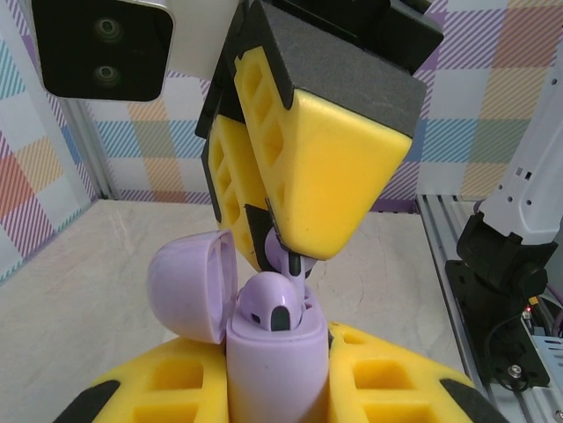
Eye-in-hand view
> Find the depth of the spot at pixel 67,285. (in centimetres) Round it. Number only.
57
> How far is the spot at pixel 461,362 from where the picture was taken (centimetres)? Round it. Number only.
41
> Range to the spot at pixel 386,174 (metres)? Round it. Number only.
0.09
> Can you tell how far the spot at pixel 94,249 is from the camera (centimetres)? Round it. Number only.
64
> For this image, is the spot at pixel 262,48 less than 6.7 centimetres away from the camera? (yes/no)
no
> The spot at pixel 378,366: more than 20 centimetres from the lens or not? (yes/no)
no
